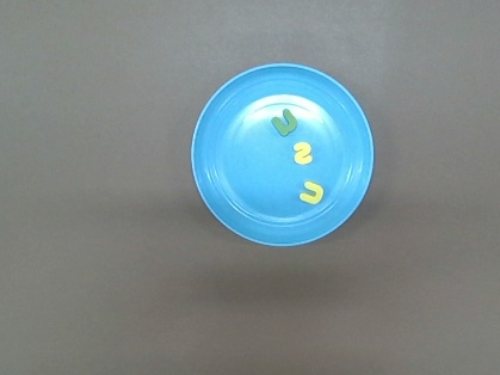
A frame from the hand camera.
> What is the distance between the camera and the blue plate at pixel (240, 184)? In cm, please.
52.3
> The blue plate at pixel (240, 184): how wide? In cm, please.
19.8
